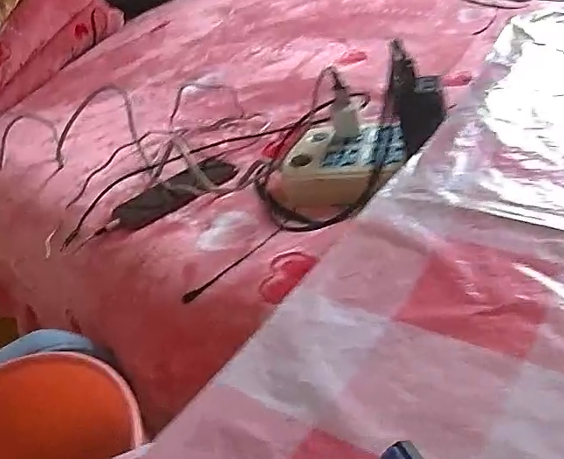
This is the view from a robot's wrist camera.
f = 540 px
Query: Report the depth value at the point at (521, 184). No need to be exact. Say it as you would aloud.
Result: Twenty-five centimetres
Query: Can you tell how far the point at (202, 283) is from the camera? No need to be exact. Say it as you would aloud.
Result: Forty-one centimetres
Query: How far off is the point at (114, 142) from whoever took this picture? No need to be exact. Say it as you would aloud.
Result: Seventy-six centimetres
Query: Report the depth value at the point at (7, 233). No need to be exact. Say it as you would aloud.
Result: Seventy-two centimetres
Query: is the point at (278, 282) nearer to camera compared to the point at (335, 454)
Reply YES or NO.
Result: NO
Query: dist the point at (278, 282) to the point at (202, 283)? No need to be exact. Say it as you would aloud.
Result: Seven centimetres
